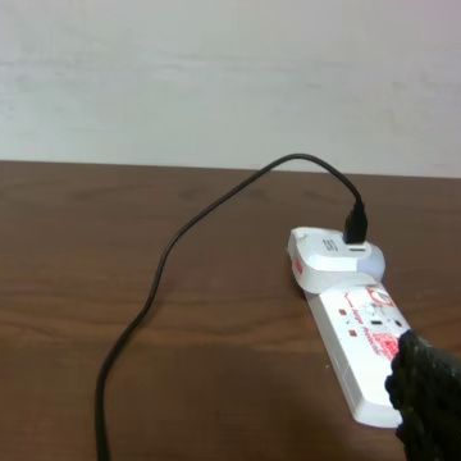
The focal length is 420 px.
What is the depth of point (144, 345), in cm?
31.9
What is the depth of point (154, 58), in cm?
54.7
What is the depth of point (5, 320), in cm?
33.6
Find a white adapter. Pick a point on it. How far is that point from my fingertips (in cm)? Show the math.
Where the fingertips would meet: at (173, 381), depth ≈ 9.5 cm
White adapter: at (338, 269), depth ≈ 32.9 cm
Forward = object depth - fingertip depth = 32.9 - 9.5 = 23.4 cm
Right of the fingertips ≈ 13.1 cm
Down from the fingertips ≈ -0.2 cm
Straight-line distance = sqrt(forward^2 + right^2 + down^2) = sqrt(23.4^2 + 13.1^2 + (-0.2)^2) = 26.8 cm
